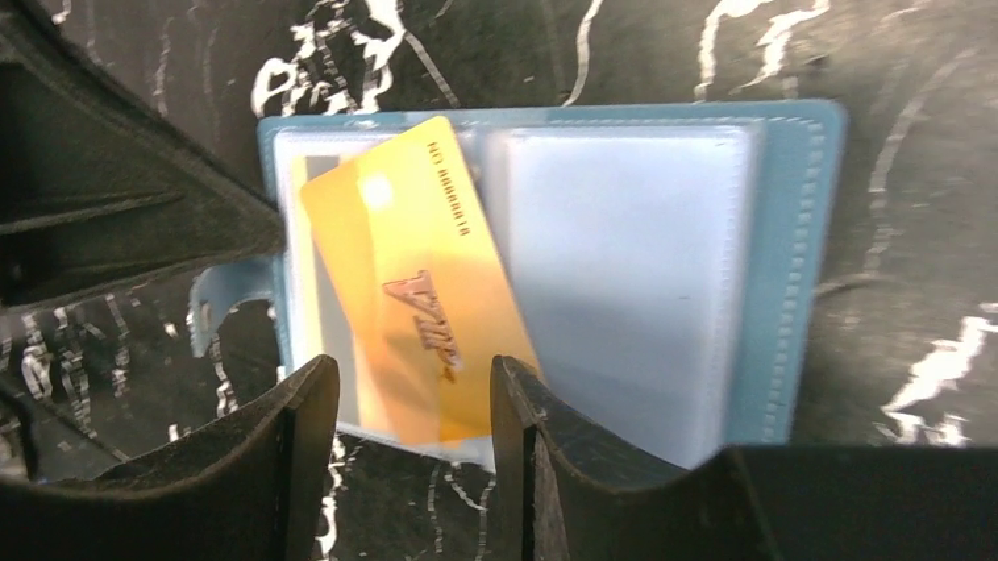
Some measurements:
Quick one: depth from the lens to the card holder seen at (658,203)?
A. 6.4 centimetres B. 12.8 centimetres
B
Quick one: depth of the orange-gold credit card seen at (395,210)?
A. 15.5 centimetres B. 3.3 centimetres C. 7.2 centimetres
A
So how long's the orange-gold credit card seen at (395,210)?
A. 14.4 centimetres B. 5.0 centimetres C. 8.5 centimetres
C
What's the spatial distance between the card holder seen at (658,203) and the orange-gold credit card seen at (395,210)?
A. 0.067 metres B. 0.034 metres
A
